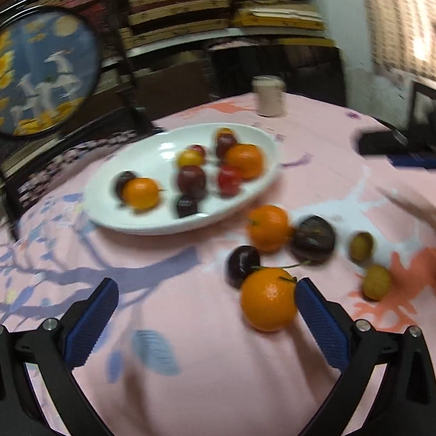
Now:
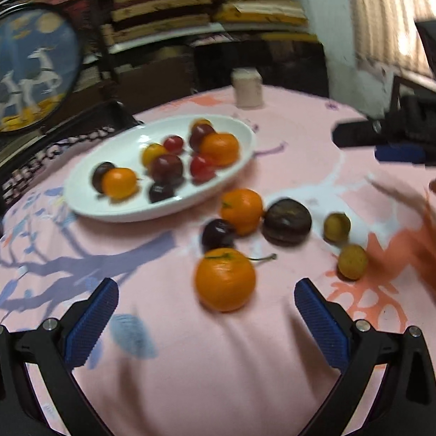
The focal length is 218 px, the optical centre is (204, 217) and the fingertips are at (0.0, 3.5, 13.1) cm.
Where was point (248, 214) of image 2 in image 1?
[274, 231]
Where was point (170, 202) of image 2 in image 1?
[196, 218]
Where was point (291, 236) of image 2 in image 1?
[316, 254]
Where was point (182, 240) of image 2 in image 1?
[207, 257]
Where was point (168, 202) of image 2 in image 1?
[194, 218]
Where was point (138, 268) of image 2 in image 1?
[162, 283]
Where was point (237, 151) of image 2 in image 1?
[262, 164]
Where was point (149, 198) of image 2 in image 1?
[173, 211]
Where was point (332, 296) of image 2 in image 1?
[354, 316]
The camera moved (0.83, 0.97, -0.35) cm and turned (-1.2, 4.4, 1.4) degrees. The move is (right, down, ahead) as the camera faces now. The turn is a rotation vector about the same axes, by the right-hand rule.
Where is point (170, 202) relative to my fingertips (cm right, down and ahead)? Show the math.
Match in image 1: (196, 218)
Lens distortion: small
Without the rotation = (196, 218) rotated by (1.2, -4.4, -1.4) degrees = (179, 214)
Disparity in y = 214 − 202 = 12 px
Pixels from centre = 214 − 217 = -3 px
Depth = (focal length × move down − pixels from centre × move ahead) ÷ disparity = (218 × 0.97 − (-3) × (-0.35)) ÷ 12 = (211.46 − 1.05) ÷ 12 = 210.41 ÷ 12 = 17.5 cm
Right of the camera = (x − centre x) × depth ÷ focal length = (170 − 204) × 17.5 ÷ 218 = -2.7 cm
Down from the camera = (y − centre y) × depth ÷ focal length = (202 − 217) × 17.5 ÷ 218 = -1.2 cm
Offset = (right, down, depth) − fingertips = (-2.7, -1.2, 17.5) − (0.0, 3.5, 13.1) = (-2.7, -4.7, 4.4) cm
Is that point where the fingertips would close? no
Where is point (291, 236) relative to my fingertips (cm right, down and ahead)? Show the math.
Match in image 1: (316, 254)
Lens distortion: too large to triangulate
Estimated depth ≈ 15.6 cm
Right of the camera ≈ 6.6 cm
Down from the camera ≈ 1.4 cm
Offset = (right, down, depth) − fingertips = (6.6, 1.4, 15.6) − (0.0, 3.5, 13.1) = (6.6, -2.1, 2.5) cm
Is that point where the fingertips would close? no
